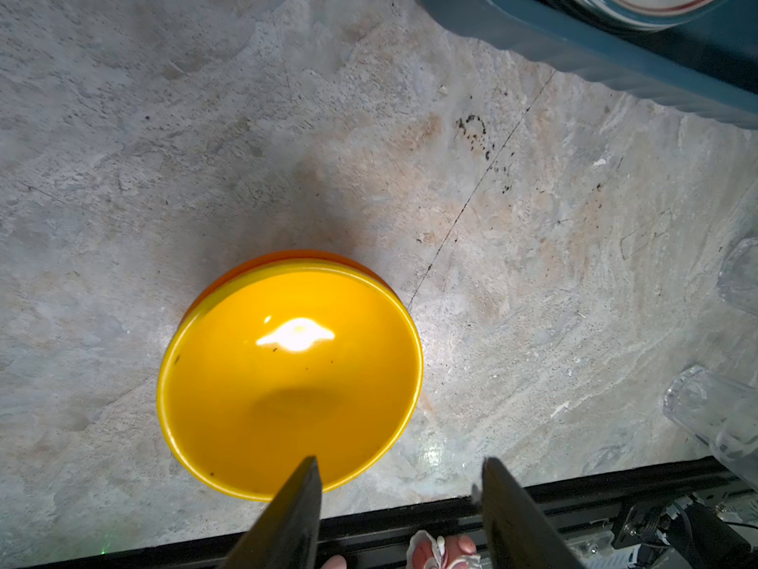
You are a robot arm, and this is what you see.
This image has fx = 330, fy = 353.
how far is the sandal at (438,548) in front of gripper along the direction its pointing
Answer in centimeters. about 9 cm
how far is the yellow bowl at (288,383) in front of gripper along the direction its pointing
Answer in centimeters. about 9 cm
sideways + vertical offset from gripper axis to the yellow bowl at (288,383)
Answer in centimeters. left 6 cm; down 5 cm
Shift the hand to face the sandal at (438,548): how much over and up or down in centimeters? right 3 cm; down 22 cm
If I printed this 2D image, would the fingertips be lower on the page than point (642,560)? no
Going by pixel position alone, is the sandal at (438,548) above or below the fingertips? below
